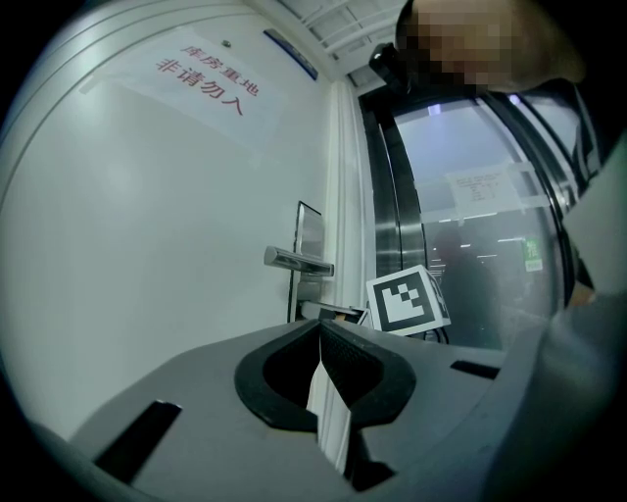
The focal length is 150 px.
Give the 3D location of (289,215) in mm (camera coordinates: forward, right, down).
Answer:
(268, -47, -65)

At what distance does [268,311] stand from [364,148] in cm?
85.5

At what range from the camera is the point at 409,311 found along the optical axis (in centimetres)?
12.5

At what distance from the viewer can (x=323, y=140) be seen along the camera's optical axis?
0.39 meters

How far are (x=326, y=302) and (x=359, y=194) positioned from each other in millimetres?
322

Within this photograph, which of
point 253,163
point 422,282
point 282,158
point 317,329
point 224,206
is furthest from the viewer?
point 282,158

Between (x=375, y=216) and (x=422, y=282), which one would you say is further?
(x=375, y=216)

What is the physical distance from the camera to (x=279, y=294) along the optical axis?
0.775ft

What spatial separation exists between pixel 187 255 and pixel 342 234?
29.8cm

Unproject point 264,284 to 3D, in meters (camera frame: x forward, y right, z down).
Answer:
(0.217, -0.078, 0.054)

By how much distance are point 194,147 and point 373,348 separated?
27.6cm

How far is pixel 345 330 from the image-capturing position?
8.6 cm

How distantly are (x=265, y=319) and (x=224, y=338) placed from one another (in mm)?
66

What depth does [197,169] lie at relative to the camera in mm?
146

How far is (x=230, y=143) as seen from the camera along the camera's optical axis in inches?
7.08

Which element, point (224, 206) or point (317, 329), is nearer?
point (317, 329)

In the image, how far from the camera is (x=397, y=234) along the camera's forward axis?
0.63 meters

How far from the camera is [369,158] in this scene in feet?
2.38

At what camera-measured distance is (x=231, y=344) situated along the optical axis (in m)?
0.07

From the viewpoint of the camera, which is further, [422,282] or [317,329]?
[422,282]

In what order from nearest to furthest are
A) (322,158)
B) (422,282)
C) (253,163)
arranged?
(422,282), (253,163), (322,158)

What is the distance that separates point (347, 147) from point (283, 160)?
295 millimetres

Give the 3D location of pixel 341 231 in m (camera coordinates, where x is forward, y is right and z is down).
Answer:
(0.344, 0.063, -0.043)
